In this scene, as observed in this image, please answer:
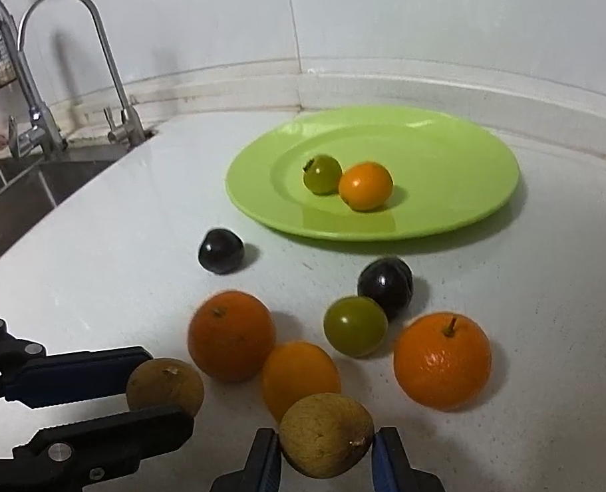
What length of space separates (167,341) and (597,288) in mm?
238

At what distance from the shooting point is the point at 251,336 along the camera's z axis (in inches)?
6.49

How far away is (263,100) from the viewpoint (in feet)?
1.571

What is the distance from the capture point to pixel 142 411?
11.3 centimetres

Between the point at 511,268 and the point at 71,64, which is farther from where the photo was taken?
the point at 71,64

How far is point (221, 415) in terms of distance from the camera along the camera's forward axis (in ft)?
0.535

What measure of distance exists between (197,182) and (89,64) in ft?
1.514

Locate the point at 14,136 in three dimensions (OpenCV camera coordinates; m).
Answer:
(-0.465, -0.205, 0.535)

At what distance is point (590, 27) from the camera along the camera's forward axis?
0.261 metres

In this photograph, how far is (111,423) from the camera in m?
0.103

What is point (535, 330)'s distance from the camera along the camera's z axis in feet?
0.565

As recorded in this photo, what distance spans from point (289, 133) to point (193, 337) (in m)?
0.237

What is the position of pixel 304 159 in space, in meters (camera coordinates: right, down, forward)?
(0.001, -0.071, 0.333)

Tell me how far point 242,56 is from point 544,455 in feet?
1.632

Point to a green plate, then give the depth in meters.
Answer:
(460, 152), 0.304 meters

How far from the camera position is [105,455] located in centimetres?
9.6

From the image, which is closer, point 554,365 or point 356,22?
point 554,365

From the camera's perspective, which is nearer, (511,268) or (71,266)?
(511,268)
